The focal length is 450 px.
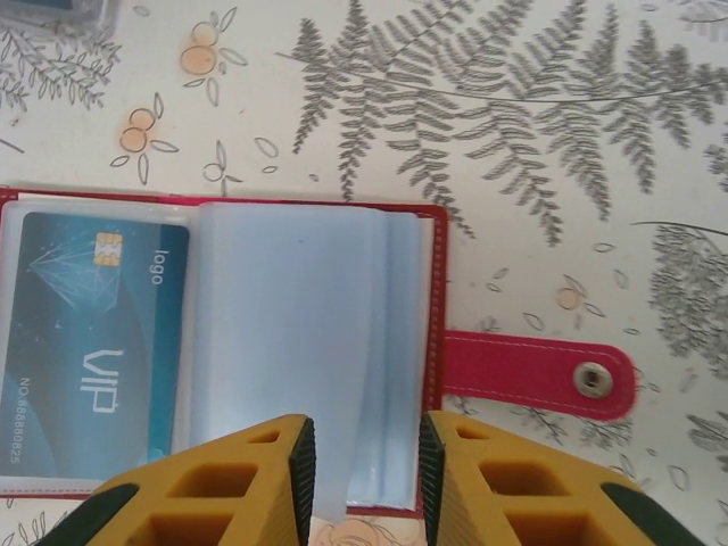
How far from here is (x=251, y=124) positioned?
159 millimetres

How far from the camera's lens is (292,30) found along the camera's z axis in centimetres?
16.1

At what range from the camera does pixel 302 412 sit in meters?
0.146

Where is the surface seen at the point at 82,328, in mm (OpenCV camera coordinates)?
(-94, 19, 148)

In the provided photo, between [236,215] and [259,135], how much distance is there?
3.2 cm

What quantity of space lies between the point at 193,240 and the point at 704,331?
0.177m

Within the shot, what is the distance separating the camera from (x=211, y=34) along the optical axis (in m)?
0.162

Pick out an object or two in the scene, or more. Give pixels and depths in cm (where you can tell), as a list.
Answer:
- blue card [97, 341]: 14.8 cm
- clear sleeves [296, 330]

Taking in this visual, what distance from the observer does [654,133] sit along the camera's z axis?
0.157m

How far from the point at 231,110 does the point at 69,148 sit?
60 mm

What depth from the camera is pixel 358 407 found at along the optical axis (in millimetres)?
145

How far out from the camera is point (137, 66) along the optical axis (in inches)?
6.36

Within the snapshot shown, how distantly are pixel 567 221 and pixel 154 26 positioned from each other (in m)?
0.164

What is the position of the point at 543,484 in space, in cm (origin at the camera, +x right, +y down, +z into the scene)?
(2.7, 3.2, 6.8)

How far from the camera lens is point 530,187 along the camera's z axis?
15.6 centimetres
